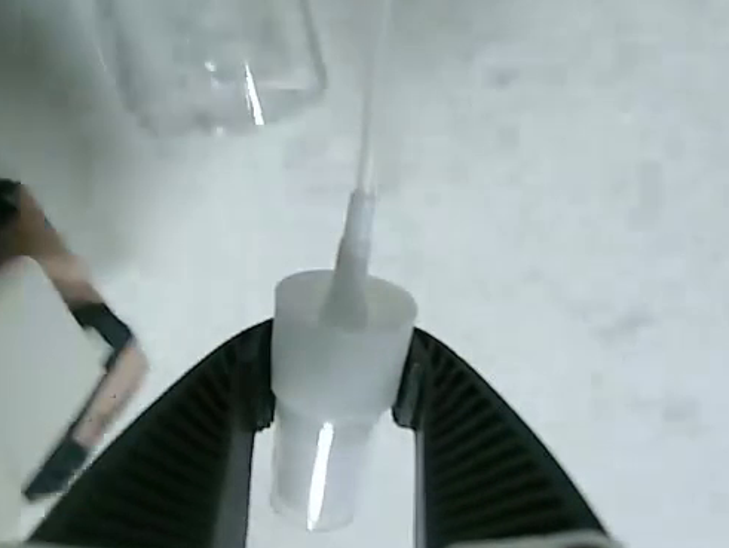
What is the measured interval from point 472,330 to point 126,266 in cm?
11.8

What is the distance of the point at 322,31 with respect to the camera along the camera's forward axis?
0.593ft

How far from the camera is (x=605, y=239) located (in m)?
0.193

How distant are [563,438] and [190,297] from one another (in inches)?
5.31

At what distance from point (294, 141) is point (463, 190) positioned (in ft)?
0.170

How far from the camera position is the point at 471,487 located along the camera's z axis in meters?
0.094

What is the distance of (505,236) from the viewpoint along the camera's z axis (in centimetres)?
19.8

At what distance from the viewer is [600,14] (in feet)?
0.554

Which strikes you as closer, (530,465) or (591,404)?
(530,465)

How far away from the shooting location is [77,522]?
8.6 cm

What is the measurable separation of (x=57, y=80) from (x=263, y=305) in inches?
3.63

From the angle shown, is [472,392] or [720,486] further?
[720,486]

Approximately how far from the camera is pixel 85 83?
0.659ft

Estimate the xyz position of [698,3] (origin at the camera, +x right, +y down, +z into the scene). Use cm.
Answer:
(8.2, -6.7, 16.6)

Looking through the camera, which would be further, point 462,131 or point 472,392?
point 462,131

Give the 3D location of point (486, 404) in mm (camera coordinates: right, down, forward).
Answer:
(20, 22, 112)

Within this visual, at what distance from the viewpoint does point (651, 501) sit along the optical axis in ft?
0.754
